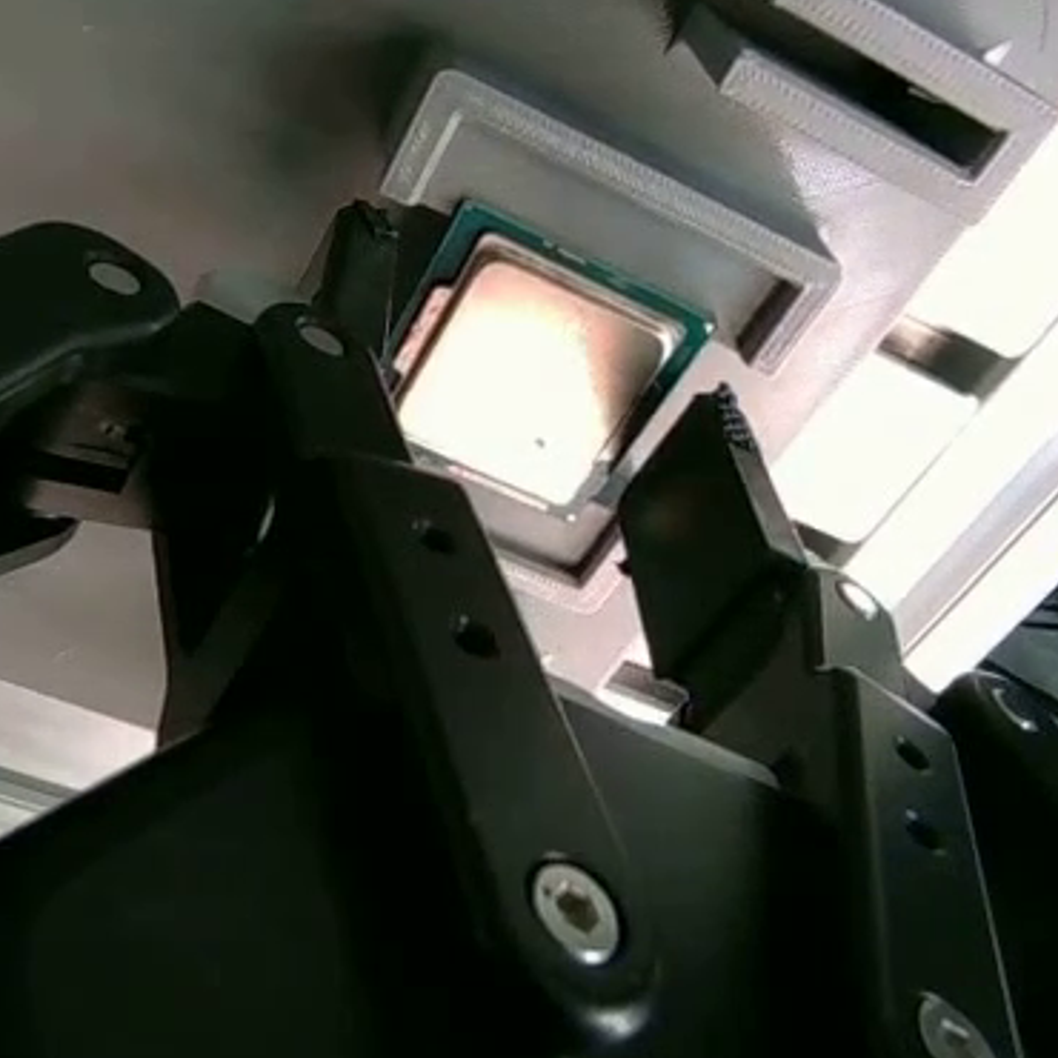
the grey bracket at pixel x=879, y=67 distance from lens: 0.125 m
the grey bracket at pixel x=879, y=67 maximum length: 0.036 m
